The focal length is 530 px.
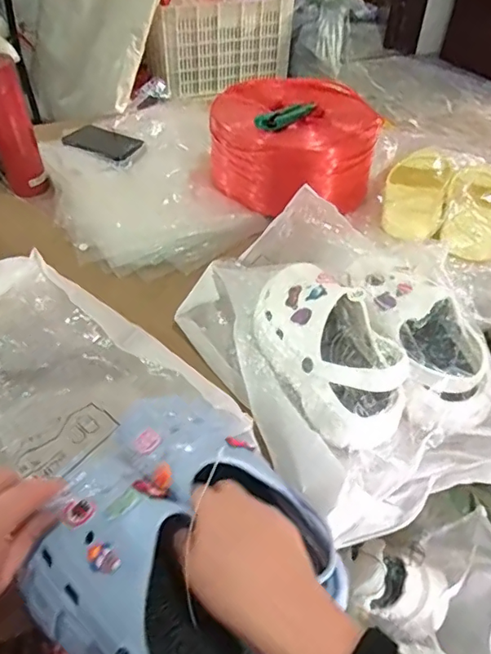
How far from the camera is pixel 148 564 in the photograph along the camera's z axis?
0.366 m

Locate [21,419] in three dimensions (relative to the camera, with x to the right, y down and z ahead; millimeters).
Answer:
(-226, 93, 531)

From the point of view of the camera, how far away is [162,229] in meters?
0.768

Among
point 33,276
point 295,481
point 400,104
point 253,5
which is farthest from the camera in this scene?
point 400,104

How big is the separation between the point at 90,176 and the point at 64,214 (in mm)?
78

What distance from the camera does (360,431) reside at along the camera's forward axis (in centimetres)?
54.3

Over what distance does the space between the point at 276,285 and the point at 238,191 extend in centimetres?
31.2

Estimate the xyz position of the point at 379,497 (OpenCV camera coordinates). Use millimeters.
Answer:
(130, 165, 509)

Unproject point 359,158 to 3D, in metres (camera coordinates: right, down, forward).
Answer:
(0.174, -0.257, 0.804)

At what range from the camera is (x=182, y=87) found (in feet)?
7.385

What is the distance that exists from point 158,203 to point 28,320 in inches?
11.27

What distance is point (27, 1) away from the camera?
6.715 ft

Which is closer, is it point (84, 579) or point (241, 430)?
point (84, 579)

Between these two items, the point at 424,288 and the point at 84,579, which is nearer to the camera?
the point at 84,579

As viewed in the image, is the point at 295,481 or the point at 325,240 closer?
the point at 295,481

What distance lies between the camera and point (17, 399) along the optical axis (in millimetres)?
537

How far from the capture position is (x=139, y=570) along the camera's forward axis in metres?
0.364

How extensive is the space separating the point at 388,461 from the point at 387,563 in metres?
0.188

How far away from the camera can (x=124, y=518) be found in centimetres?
39.8

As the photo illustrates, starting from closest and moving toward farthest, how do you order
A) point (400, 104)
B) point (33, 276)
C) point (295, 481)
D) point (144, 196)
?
point (295, 481)
point (33, 276)
point (144, 196)
point (400, 104)

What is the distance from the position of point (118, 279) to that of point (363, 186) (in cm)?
42.5

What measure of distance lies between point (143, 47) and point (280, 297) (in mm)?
1863

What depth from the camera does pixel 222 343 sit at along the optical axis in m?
0.682
